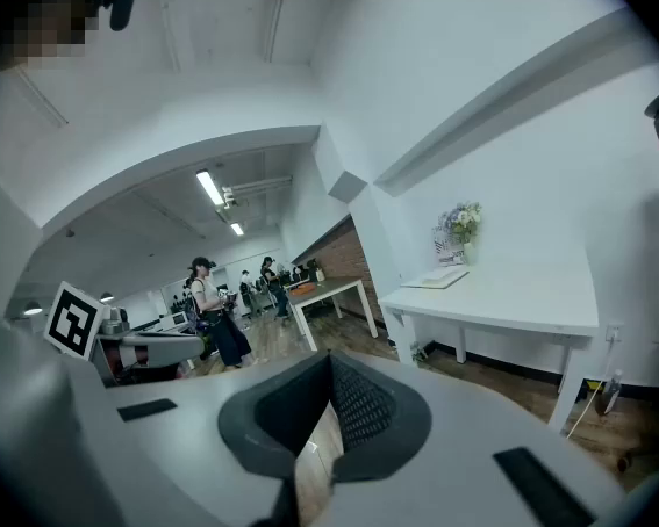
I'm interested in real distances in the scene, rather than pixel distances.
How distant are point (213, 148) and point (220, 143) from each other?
0.237 feet

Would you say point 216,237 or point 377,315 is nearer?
point 377,315

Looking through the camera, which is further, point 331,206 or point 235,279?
point 235,279

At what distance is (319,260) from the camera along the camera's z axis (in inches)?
145.24

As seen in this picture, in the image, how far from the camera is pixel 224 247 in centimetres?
545.5

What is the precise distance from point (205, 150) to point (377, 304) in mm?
2324

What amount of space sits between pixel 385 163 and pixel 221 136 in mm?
1205

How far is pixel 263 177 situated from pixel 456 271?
146.05 inches

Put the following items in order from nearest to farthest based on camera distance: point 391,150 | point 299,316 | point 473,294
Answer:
point 473,294, point 391,150, point 299,316

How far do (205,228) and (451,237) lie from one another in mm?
5972

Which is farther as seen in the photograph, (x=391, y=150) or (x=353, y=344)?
(x=353, y=344)

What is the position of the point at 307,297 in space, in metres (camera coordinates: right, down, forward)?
(-0.230, 0.358, 1.804)

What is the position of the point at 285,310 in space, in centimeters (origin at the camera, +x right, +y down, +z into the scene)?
(-102.0, 108.9, 392.6)

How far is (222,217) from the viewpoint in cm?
393.1

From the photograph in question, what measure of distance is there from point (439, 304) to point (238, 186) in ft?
11.540

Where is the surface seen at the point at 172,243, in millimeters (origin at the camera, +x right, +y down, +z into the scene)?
(-5352, -698, 4828)

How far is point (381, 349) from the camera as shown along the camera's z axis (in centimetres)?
164.2

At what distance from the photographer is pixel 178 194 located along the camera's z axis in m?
2.750

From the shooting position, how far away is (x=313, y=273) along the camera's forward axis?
371.2 centimetres

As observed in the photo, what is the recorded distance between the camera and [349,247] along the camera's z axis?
90.65 inches

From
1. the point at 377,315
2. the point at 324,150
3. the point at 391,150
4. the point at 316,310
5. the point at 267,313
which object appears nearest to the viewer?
the point at 391,150

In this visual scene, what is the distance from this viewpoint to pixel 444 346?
47.29 inches

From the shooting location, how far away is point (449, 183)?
0.852 m
